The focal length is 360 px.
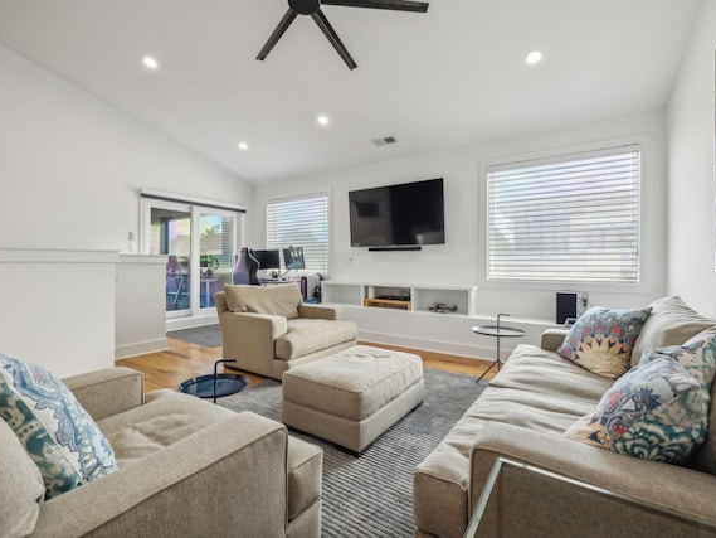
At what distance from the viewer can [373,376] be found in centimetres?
201

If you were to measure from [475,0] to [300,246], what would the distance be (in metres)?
3.90

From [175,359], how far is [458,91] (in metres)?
3.81

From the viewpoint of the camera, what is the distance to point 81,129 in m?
4.15

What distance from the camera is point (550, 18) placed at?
8.11 ft

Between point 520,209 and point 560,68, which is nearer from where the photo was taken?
point 560,68

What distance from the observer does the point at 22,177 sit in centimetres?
374

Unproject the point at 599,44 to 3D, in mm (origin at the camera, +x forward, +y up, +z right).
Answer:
(2623, 1614, 1737)

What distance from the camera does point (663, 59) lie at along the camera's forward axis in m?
2.68

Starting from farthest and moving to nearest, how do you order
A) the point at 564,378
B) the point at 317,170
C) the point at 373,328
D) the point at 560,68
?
the point at 317,170, the point at 373,328, the point at 560,68, the point at 564,378

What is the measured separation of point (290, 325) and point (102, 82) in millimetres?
3544

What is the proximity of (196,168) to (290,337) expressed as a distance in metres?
3.76

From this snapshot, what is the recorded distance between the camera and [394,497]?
1554 millimetres

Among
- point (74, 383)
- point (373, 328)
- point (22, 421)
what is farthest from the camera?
point (373, 328)

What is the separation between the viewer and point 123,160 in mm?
4550

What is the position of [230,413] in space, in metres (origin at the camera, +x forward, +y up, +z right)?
(1.39, -0.57, -0.50)

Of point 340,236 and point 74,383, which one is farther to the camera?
point 340,236

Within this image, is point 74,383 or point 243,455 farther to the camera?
point 74,383

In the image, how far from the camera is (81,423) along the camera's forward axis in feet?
2.82

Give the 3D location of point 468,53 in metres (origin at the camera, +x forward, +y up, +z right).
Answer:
(2.86, 1.71, 0.88)

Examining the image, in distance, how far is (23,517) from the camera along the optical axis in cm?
58

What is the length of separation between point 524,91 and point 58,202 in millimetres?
5025

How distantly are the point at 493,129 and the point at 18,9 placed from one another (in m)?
4.60
